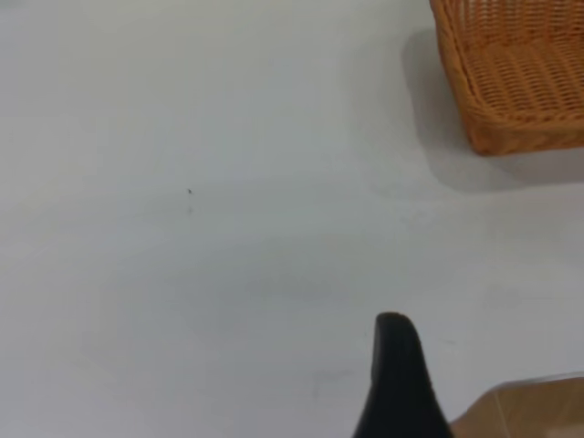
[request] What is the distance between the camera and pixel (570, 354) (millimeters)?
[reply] 431
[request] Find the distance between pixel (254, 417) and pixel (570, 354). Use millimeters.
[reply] 245
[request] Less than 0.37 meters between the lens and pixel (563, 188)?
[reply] Nope.
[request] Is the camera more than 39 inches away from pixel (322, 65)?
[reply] Nope.
